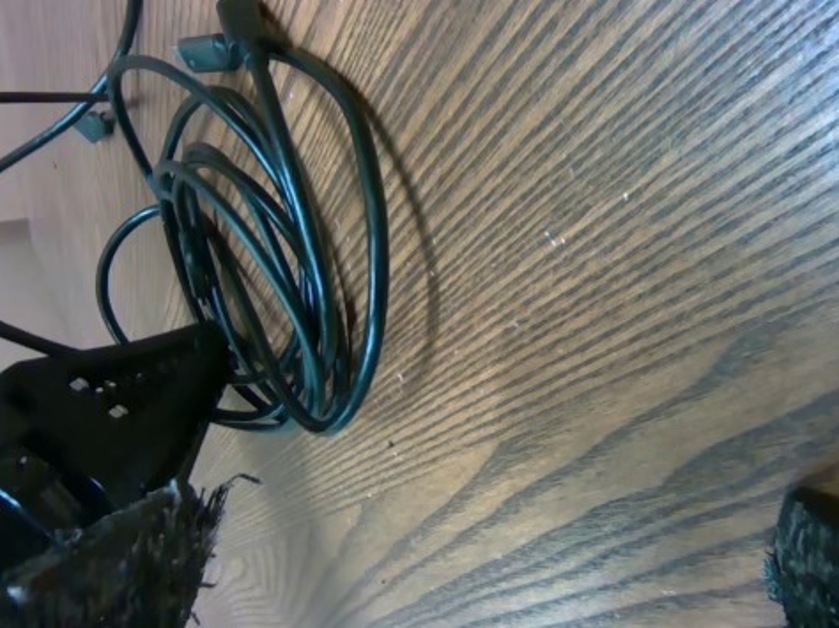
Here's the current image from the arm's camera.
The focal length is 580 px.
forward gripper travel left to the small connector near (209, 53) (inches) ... 5.0
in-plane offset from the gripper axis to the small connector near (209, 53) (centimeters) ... left by 9.4 and up by 6.9
